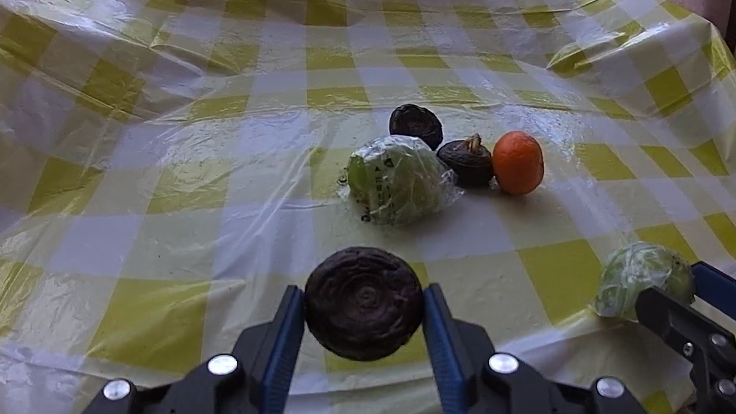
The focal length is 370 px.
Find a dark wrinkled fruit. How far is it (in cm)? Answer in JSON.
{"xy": [364, 303], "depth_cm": 11.6}
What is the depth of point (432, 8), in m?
0.502
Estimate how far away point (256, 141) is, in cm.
27.8
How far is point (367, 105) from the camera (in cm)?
32.8
